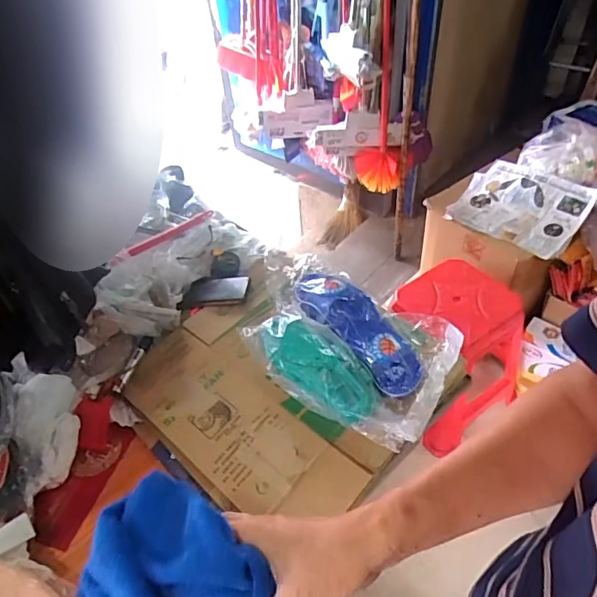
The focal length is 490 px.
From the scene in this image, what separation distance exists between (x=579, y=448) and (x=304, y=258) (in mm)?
625

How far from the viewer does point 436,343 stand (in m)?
0.819

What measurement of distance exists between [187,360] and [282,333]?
0.606ft

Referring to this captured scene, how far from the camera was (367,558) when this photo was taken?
34.0 cm

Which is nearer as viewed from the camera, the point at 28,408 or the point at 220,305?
the point at 28,408

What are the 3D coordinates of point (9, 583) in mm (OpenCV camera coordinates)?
(-349, 344, 587)

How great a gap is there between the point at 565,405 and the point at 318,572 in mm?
222

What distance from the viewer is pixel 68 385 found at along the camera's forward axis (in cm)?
79.7

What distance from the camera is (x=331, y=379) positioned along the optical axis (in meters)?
0.752

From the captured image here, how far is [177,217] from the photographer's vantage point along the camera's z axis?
1075 millimetres

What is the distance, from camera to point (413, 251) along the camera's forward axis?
2347 mm

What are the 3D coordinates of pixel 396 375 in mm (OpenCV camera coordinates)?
(155, 121, 769)

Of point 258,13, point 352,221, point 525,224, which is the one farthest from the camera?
point 352,221

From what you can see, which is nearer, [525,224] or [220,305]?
[220,305]

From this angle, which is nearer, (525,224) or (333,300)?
(333,300)

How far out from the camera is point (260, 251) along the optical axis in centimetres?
101.9

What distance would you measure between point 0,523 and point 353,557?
520 millimetres

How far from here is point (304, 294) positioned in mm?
859

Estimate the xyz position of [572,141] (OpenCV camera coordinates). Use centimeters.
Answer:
(88.5, -50.7, 156.9)

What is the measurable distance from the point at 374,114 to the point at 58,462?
5.478ft

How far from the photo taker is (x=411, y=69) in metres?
1.850

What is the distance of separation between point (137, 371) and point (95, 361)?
7.5 cm

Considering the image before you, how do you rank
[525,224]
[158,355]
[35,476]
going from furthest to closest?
[525,224] > [158,355] > [35,476]
